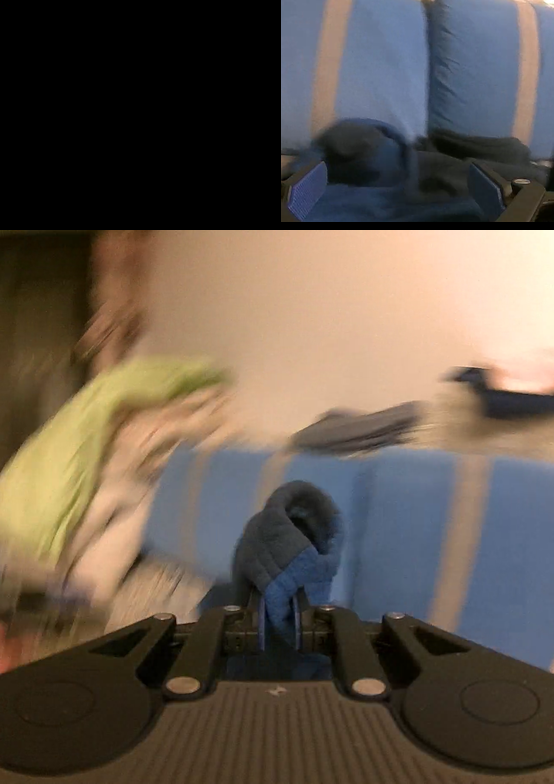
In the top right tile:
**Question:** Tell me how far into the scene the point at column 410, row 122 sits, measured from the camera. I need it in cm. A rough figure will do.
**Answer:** 52 cm

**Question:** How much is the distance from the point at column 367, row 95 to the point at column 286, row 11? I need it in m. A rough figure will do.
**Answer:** 0.20 m

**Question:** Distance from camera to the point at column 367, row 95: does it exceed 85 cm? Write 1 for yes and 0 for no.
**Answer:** 0

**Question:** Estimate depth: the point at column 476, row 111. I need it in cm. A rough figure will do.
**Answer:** 54 cm

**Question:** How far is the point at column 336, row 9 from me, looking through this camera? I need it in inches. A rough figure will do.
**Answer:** 19 in

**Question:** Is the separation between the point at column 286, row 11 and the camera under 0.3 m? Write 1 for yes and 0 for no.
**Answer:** 0

